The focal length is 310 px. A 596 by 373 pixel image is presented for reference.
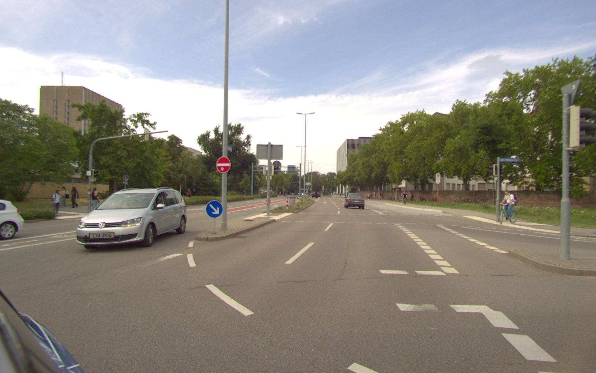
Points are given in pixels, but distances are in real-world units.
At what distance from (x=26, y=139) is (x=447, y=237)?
86.2 feet

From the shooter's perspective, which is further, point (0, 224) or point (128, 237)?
point (0, 224)

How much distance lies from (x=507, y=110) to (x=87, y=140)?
44762 millimetres

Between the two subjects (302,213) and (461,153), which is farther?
(461,153)

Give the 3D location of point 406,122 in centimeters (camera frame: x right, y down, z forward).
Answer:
(2354, -1284, 6470)

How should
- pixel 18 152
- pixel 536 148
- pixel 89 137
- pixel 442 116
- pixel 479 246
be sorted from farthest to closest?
pixel 442 116 → pixel 536 148 → pixel 89 137 → pixel 18 152 → pixel 479 246

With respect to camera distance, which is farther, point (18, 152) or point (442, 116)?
point (442, 116)

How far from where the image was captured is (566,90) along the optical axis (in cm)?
667

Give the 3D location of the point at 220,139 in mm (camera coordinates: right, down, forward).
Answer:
(-18025, -11016, 76328)

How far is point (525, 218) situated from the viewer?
58.8 feet

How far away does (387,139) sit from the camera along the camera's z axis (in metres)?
71.4

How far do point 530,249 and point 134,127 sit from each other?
43.4m

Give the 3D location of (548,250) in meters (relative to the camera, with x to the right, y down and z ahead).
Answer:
(6.97, 1.72, 8.46)

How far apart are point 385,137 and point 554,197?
117ft

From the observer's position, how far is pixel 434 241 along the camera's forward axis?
926cm

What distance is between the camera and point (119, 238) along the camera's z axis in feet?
27.5

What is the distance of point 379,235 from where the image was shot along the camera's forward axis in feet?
35.4

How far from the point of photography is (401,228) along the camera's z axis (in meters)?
12.9

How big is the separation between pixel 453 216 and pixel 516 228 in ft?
17.6

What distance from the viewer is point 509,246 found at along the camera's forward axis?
865cm

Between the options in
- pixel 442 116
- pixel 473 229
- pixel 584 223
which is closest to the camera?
pixel 473 229

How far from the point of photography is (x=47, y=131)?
915 inches

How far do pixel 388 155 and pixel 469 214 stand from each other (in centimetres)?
5310
